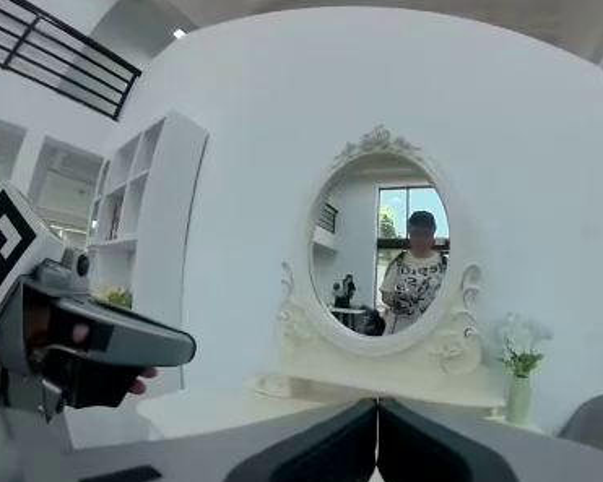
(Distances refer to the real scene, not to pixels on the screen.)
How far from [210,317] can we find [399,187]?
3.035ft

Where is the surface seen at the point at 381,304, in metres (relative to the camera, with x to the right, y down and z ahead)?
(0.231, 0.188, 0.683)

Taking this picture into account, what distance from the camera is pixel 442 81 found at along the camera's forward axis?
71.4cm

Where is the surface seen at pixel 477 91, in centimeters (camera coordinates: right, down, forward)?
(55.7, -54.6, 64.7)

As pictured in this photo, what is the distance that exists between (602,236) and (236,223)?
1306mm

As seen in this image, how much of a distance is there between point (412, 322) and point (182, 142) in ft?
4.321

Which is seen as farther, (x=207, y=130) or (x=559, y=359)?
(x=207, y=130)

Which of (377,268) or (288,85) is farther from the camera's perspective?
(288,85)

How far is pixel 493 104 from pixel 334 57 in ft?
2.324

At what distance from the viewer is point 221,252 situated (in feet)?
3.537

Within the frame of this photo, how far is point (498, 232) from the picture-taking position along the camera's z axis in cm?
53.8

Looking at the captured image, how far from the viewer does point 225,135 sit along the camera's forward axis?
123.7cm

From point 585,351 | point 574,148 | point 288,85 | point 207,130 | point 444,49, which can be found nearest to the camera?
point 585,351

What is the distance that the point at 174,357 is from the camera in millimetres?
172

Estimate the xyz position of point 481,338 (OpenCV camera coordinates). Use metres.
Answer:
(0.464, 0.255, 0.493)

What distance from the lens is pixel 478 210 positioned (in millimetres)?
577

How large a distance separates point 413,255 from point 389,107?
0.537m

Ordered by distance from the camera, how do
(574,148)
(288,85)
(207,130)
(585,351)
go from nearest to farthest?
1. (585,351)
2. (574,148)
3. (288,85)
4. (207,130)

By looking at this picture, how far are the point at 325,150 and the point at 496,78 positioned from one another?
679 millimetres

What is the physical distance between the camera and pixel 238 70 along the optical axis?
134.9 cm

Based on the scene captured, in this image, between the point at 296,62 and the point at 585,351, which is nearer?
the point at 585,351

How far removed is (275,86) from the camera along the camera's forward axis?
1124 mm

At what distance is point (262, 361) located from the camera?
0.868m
